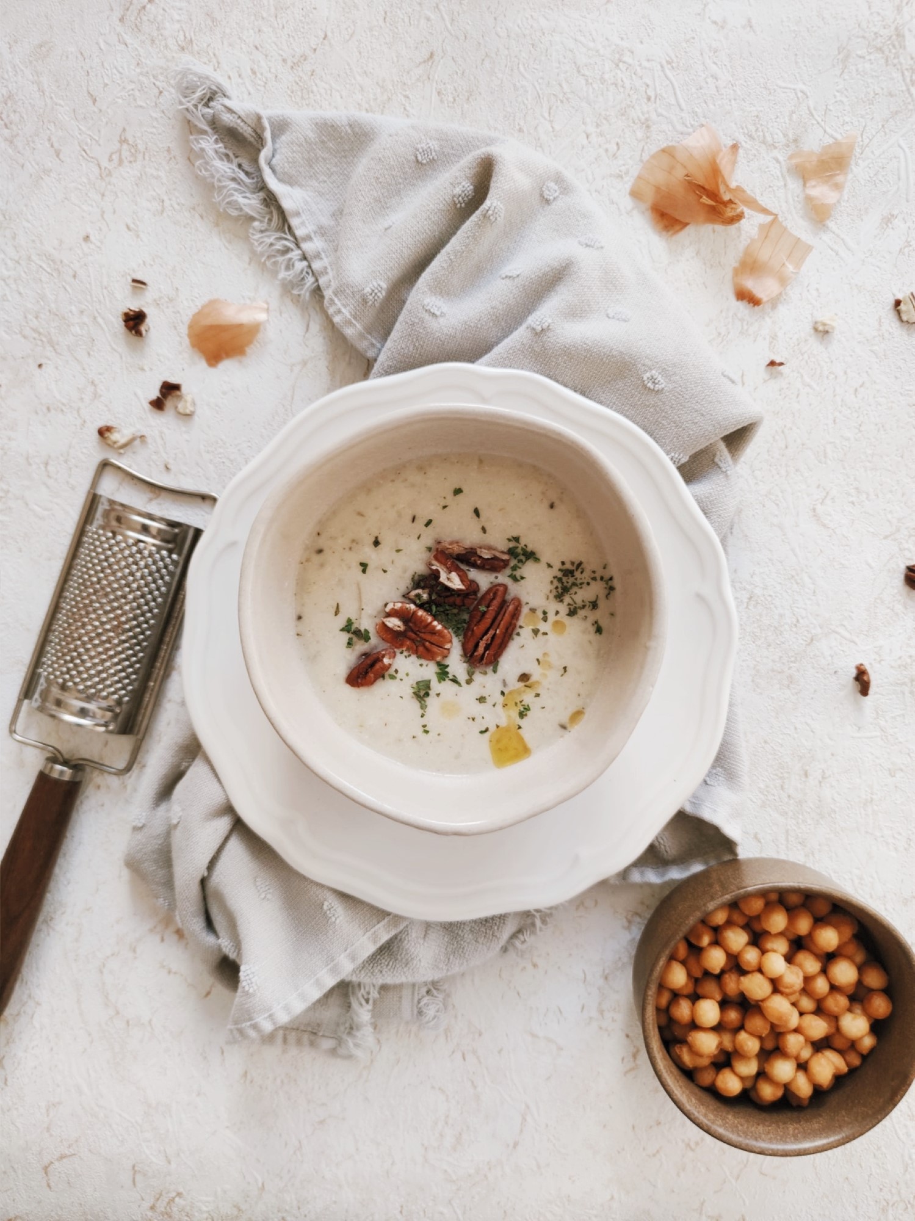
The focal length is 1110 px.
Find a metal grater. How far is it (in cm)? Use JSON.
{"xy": [111, 618], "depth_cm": 45.4}
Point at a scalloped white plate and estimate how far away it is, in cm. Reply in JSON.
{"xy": [530, 842], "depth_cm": 42.8}
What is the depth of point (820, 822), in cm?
48.6
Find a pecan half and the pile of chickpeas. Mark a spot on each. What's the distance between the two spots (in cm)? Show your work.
Pecan half: at (491, 626), depth ≈ 41.5 cm
Pile of chickpeas: at (770, 997), depth ≈ 44.2 cm
Offset in the image plane ≈ 18.5 cm
Depth offset = 44.2 − 41.5 = 2.7 cm
Straight-line distance = √(offset in the image plane² + depth offset²) = √(18.5² + 2.7²) = 18.7 cm
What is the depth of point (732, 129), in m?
0.48
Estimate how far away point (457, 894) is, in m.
0.43
